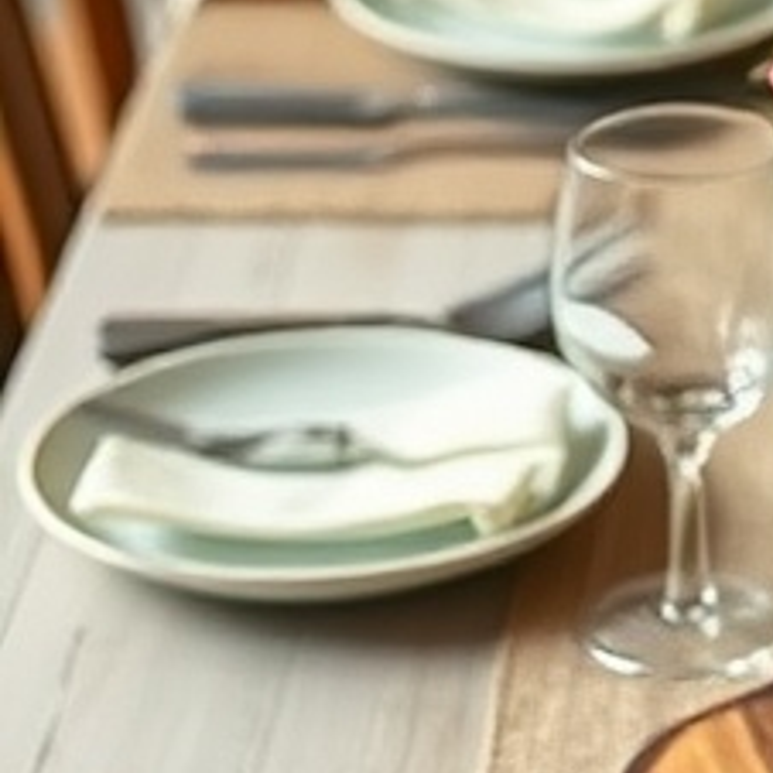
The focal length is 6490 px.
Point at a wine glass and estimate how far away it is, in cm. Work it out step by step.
Position in the image: (685, 347)
Edges: (672, 104), (692, 678)
Apparent size = sqrt((692 - 672)**2 + (678 - 104)**2) = 574 px
Real size ~ 18.4 cm
Distance = focal length * real size / apparent size = 6490 * 18.4 / 574 = 208.0 cm
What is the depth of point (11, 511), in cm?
222.5
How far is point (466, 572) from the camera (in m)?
2.181
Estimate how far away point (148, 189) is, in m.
2.482
